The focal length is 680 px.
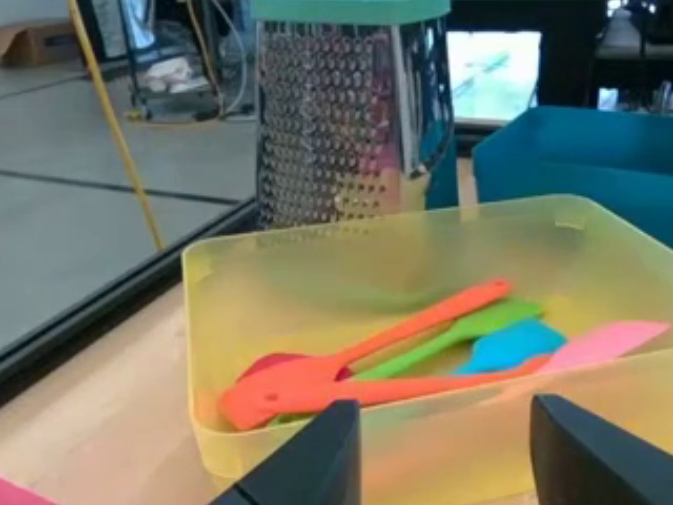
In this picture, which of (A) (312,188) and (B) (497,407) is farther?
(A) (312,188)

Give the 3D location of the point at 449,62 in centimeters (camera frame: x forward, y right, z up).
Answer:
(47.9, 7.9, 13.1)

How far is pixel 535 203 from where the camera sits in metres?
0.428

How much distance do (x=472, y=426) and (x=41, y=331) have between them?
0.903 feet

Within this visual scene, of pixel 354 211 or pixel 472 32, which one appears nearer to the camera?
pixel 354 211

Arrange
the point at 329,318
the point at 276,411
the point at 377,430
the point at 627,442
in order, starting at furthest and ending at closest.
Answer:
the point at 329,318 → the point at 276,411 → the point at 377,430 → the point at 627,442

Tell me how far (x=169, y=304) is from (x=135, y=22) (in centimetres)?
474.3

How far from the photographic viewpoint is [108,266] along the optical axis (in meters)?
2.479

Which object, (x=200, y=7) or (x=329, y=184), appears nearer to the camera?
(x=329, y=184)

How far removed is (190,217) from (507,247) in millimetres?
2517

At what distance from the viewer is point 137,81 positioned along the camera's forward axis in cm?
472.2

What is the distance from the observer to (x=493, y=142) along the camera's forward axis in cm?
55.6

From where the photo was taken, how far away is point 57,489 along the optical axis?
310 mm

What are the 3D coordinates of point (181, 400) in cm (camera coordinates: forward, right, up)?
(36.6, -8.2, -8.0)

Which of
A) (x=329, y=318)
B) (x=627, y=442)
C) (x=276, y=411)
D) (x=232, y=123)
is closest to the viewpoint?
(x=627, y=442)

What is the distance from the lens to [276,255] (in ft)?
1.324

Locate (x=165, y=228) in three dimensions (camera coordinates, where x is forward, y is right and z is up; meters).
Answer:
(2.780, -0.680, 0.092)

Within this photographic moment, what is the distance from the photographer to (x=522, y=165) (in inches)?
20.11

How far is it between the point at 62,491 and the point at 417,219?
24.3cm

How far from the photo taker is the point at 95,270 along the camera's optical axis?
8.022 feet

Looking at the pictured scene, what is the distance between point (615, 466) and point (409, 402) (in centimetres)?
17.2

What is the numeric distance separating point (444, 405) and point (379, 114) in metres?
0.227

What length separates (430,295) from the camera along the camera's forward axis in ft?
1.432
